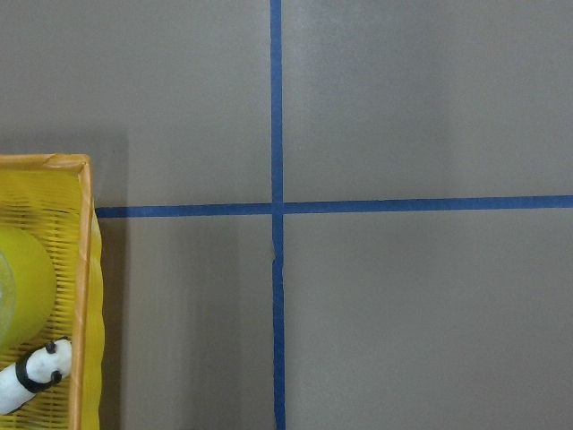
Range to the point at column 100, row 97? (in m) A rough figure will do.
0.40
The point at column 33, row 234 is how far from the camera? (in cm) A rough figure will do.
39
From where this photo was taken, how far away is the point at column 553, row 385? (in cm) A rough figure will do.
34
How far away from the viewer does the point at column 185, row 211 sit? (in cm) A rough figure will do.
38
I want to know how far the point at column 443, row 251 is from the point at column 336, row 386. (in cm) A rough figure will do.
15
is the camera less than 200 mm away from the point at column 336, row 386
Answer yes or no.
no
